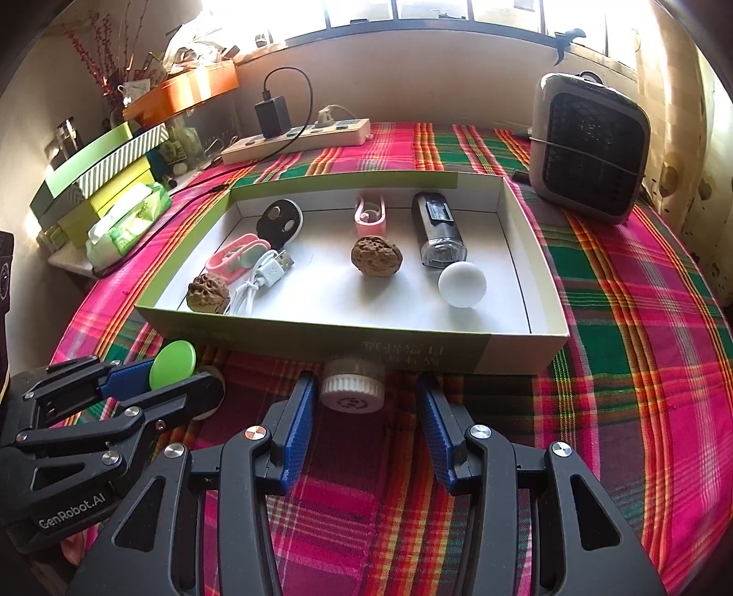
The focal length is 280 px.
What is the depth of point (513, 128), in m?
0.405
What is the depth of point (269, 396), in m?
0.133
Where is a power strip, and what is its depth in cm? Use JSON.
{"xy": [347, 133], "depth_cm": 34.4}
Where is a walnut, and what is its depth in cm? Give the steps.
Position in the image: (378, 257)
Edge pixels: (351, 256), (402, 256)
Size in pixels = 402 - 351 = 51 px
Physical size ≈ 2.9 cm
Distance from the camera = focal length · physical size / size in pixels = 280 · 2.9 / 51 = 15.9 cm
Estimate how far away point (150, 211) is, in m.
0.284
